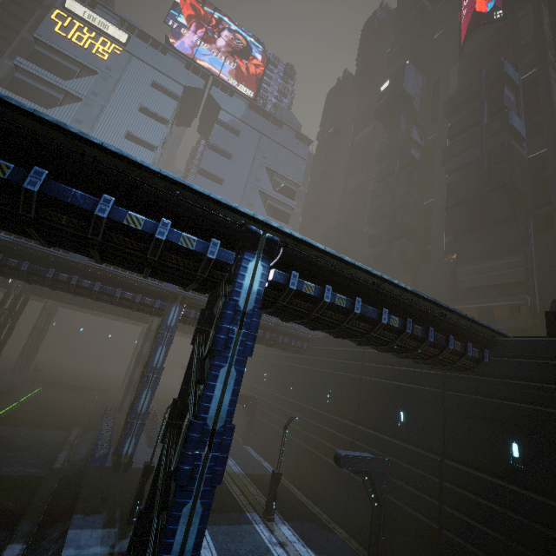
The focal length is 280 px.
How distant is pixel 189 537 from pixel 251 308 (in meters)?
5.29

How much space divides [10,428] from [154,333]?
14.0 meters

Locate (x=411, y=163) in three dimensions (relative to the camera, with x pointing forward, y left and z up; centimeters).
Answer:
(4119, -1976, 1693)

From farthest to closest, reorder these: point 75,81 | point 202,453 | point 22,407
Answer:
point 75,81 → point 22,407 → point 202,453

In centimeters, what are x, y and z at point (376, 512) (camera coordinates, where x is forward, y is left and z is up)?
(1503, -533, -1266)

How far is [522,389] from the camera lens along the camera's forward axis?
11875mm

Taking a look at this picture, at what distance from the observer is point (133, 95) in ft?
157

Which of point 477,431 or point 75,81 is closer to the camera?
point 477,431

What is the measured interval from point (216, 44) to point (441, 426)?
2919 inches

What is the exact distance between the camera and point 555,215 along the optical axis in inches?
1017

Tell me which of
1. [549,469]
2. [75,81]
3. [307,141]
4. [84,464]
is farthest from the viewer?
[307,141]

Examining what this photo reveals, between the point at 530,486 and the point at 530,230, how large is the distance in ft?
81.8

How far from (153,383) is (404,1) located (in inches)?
3273

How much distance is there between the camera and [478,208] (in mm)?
29188

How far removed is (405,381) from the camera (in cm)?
1672

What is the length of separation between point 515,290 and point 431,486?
21330 mm

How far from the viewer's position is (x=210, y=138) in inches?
2100

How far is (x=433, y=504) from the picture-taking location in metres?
13.3

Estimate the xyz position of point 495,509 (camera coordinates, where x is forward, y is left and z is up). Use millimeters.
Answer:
(11352, -8886, -9454)

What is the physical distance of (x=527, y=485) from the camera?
10.9 meters

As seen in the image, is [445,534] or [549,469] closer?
[549,469]

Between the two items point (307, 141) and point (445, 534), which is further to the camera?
point (307, 141)

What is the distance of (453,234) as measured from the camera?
32000mm
